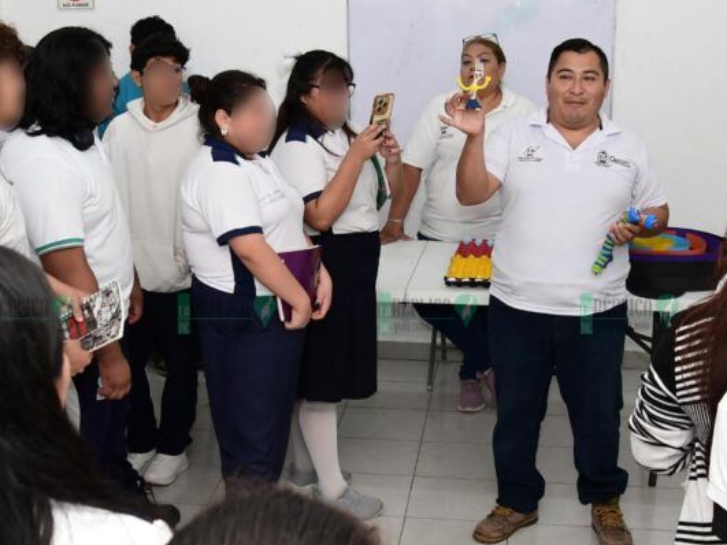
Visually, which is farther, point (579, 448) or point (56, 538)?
point (579, 448)

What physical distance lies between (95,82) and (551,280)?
1460 millimetres

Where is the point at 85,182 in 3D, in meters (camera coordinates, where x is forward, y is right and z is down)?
(2.84, -0.75, -0.24)

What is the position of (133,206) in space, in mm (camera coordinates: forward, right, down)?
(3911, -859, -247)

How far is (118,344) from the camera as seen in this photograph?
3.02 m

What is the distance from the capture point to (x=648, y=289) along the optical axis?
363cm

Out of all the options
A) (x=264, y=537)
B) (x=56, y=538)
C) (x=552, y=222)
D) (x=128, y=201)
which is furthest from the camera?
(x=128, y=201)

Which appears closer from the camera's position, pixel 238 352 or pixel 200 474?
pixel 238 352

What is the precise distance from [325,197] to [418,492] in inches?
48.0

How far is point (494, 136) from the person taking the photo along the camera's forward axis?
11.0ft

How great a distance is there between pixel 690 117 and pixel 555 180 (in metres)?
2.23

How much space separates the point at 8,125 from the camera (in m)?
2.76

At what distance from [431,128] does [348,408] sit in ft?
4.40

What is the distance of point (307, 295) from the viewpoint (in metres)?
3.32

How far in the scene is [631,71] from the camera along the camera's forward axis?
16.9 ft

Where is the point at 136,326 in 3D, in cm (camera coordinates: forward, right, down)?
(387, -84, 20)

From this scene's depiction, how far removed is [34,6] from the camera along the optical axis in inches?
219

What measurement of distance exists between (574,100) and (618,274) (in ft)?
1.81

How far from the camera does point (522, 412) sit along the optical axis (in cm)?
343

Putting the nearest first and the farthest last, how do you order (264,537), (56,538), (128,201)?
(264,537) → (56,538) → (128,201)

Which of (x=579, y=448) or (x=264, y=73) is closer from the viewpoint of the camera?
(x=579, y=448)

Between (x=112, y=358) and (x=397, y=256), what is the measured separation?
171 centimetres

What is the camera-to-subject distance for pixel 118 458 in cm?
330
